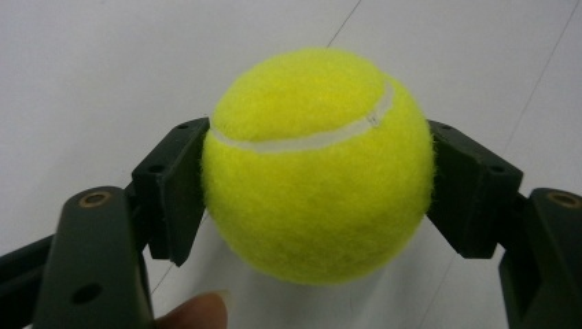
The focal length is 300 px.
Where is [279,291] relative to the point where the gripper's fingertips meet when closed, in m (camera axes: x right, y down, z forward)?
(-0.009, 0.053, 0.005)

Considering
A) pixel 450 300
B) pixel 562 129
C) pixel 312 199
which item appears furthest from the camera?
pixel 562 129

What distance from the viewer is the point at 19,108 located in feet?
0.403

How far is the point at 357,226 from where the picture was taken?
0.061 m

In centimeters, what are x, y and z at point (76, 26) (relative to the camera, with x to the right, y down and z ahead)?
(-9.7, -6.2, 13.3)

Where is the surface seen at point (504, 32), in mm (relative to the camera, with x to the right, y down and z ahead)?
(106, -66, 147)

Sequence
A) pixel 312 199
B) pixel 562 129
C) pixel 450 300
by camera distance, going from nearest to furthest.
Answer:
1. pixel 312 199
2. pixel 450 300
3. pixel 562 129

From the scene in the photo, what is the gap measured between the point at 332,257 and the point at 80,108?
123mm

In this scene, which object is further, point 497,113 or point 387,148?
point 497,113

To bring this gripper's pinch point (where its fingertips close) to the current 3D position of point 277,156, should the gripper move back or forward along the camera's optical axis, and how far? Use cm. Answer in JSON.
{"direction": "back", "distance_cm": 4.7}

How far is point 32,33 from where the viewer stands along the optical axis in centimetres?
13.1

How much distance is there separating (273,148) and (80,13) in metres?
0.136

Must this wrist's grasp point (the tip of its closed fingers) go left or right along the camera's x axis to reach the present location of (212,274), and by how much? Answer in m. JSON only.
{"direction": "left", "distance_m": 0.035}

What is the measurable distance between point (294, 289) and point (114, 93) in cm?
11.0

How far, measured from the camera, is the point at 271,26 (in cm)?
13.9

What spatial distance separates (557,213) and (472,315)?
0.070 m

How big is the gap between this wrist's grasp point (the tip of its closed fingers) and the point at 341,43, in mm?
64

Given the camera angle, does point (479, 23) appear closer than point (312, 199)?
No

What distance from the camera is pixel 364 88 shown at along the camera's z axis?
0.062 meters

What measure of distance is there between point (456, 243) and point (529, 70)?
4.42 inches

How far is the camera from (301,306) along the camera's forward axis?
11.1 cm

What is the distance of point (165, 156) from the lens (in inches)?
3.07

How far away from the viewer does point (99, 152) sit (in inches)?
4.74

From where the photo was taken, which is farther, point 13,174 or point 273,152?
point 13,174

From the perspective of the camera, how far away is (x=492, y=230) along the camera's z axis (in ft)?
0.255

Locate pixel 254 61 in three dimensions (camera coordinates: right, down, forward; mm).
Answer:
(-16, -47, 134)

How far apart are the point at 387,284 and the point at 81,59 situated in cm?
16.0
